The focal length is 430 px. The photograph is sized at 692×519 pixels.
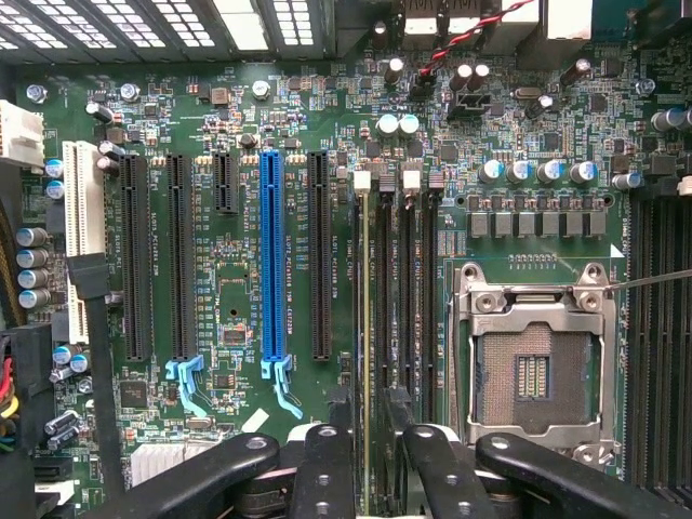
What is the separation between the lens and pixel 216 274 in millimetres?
193

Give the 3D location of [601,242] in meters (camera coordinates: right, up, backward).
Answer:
(0.117, 0.010, -0.192)

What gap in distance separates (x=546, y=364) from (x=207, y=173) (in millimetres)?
177

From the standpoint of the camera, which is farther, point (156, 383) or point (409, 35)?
point (156, 383)

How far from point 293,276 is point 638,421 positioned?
17.2cm

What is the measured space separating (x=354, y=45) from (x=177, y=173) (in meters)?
0.10

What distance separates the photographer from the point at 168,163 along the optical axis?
0.602 feet

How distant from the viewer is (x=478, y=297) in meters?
0.19

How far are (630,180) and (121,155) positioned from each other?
221 millimetres

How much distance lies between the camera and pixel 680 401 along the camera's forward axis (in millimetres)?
191

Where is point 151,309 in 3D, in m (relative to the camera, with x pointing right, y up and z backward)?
(-0.088, -0.020, -0.193)

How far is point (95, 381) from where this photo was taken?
18.3 cm

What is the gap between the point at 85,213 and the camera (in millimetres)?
177

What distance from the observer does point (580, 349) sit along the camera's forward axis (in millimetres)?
191

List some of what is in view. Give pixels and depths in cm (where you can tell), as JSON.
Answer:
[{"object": "open processor socket", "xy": [535, 362], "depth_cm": 19.3}, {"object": "ram", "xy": [366, 324]}]

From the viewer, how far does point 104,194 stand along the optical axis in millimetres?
190
